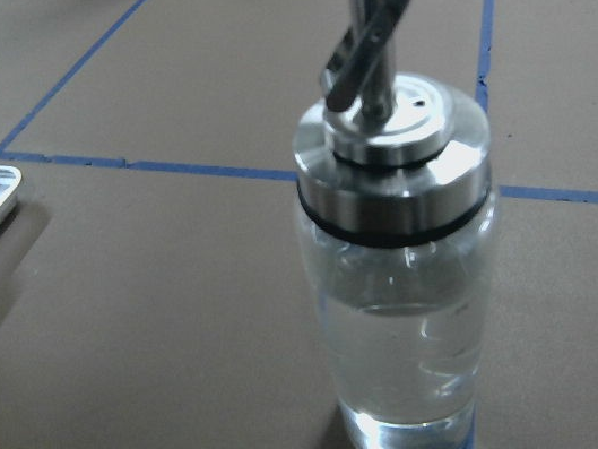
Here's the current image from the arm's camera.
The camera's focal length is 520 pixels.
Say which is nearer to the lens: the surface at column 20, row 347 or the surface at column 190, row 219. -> surface at column 20, row 347
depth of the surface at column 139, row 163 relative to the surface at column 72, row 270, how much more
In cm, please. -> 6.8
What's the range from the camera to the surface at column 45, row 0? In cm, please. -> 67.2
